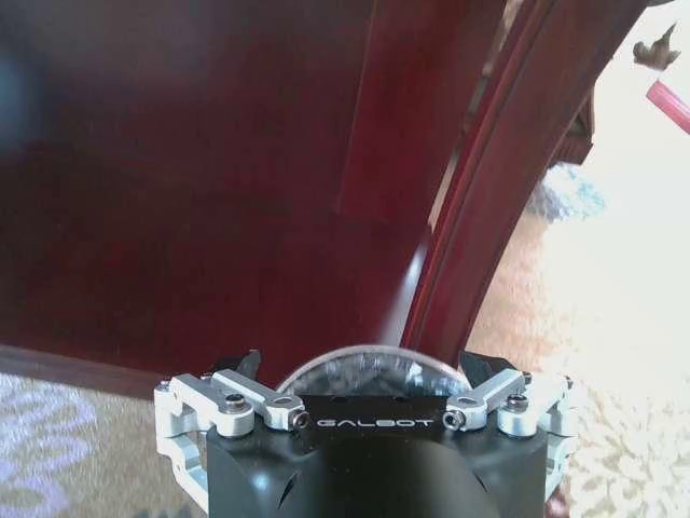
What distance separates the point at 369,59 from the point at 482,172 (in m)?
0.403

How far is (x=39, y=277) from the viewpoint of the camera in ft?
2.188

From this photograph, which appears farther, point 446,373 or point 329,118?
point 329,118

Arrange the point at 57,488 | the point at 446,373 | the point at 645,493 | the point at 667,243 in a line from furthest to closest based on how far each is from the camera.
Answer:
the point at 667,243
the point at 645,493
the point at 57,488
the point at 446,373

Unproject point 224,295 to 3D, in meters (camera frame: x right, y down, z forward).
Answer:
(-0.188, 0.054, 0.690)

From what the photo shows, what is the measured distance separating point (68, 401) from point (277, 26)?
654 mm

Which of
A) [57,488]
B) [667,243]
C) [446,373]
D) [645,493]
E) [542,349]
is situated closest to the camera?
[446,373]

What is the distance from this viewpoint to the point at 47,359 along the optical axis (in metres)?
0.587

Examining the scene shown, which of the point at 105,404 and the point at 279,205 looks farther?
the point at 279,205

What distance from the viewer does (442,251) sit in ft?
1.447

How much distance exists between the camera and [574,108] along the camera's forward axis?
33.0 cm

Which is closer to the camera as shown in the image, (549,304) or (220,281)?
(220,281)

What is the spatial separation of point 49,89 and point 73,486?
701 mm

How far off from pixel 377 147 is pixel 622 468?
67.0 centimetres

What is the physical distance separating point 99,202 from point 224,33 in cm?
39.2

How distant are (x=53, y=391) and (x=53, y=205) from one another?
0.364 meters

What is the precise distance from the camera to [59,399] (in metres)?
0.595

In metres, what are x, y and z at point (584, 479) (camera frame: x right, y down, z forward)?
(0.374, 0.332, 0.638)

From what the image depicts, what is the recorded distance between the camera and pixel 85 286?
0.663m

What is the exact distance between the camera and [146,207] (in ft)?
2.667

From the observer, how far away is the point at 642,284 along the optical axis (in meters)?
1.014

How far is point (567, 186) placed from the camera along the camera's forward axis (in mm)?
1320

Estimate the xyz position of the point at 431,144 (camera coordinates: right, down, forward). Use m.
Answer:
(0.168, -0.216, 0.771)
